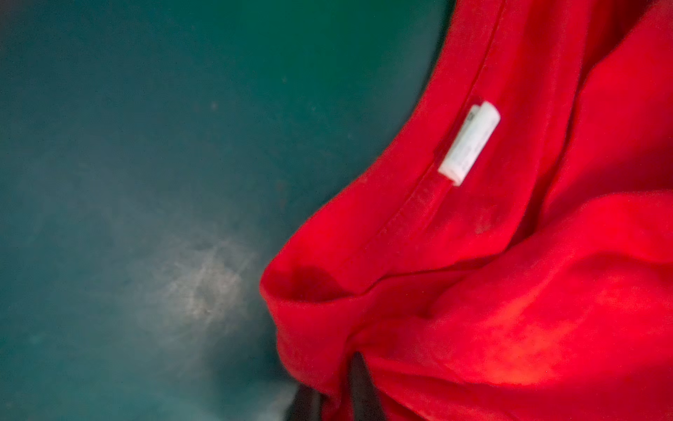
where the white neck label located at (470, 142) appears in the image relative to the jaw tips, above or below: above
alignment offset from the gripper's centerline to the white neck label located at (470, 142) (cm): right by 4.8, then up by 7.3
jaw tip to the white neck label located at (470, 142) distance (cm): 9.0
